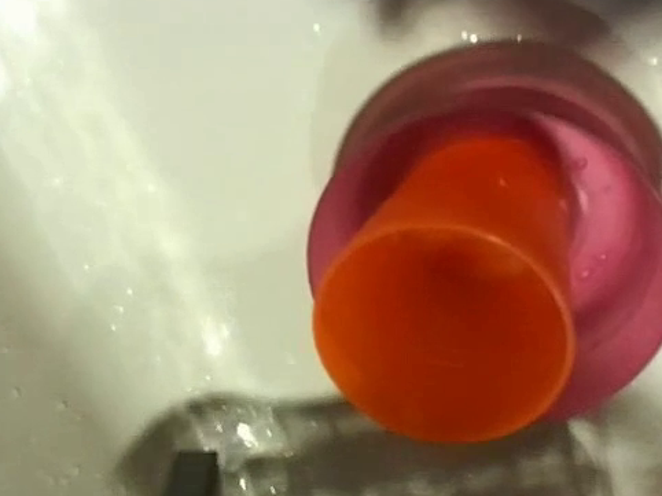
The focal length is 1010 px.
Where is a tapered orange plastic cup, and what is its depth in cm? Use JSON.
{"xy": [447, 342], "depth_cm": 30.0}
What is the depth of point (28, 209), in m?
0.40
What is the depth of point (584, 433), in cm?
40.0
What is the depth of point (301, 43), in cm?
34.2
